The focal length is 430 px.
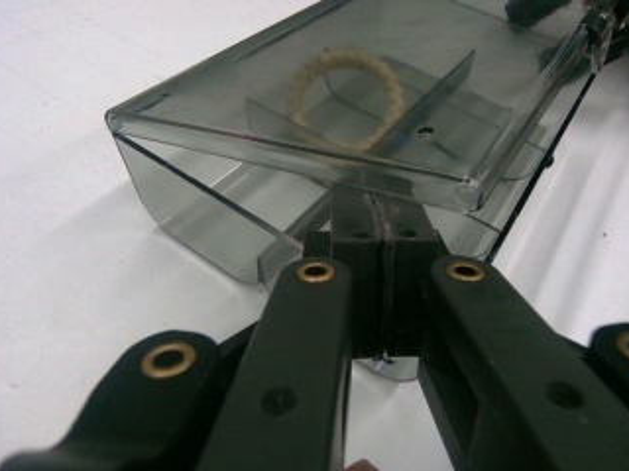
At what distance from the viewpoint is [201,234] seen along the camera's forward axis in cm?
15.3

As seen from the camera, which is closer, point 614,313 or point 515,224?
point 614,313

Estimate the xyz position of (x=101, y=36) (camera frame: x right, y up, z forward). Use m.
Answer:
(-0.127, 0.120, 0.264)

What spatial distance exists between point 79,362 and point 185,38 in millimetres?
207

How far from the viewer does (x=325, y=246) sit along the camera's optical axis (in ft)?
0.307

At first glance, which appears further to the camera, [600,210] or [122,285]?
[600,210]

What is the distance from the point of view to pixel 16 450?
0.411 feet

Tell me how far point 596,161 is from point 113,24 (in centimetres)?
29.6

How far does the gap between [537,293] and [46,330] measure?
0.180 meters

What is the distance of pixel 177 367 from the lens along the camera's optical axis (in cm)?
6.1

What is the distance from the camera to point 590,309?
0.162 metres

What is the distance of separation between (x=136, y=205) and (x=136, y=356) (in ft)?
0.434

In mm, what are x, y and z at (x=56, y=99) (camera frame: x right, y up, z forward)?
(-130, 69, 224)

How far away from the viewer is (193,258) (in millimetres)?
168

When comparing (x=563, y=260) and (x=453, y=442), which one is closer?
(x=453, y=442)

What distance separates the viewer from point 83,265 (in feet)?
0.536

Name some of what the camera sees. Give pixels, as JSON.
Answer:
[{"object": "pale beaded ring", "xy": [348, 97]}]

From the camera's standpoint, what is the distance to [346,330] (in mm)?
65
